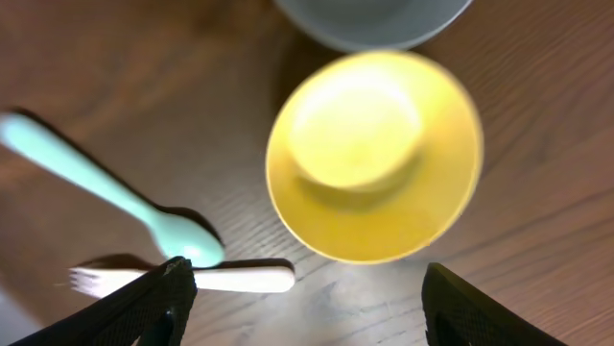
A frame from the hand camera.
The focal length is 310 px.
> Suppose you drive the end effector forward by 16 centimeters. Would you still come up short of the yellow bowl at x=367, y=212? Return a boolean.
False
> Suppose you drive the end effector forward by 6 centimeters. Would you still come up short of the pale green spoon? Return a boolean.
True
> Suppose you drive the end effector forward by 20 centimeters. Would you still come up short of the white fork? Return a boolean.
False
> Should the hand be moved left or right to match up with the yellow bowl?
Going by the photo, right.
> Should you shift left or right to be lined up with the white fork?
Pretty sure it's left.
> Left or right of the claw is the pale green spoon?
Left, as far as I can tell.
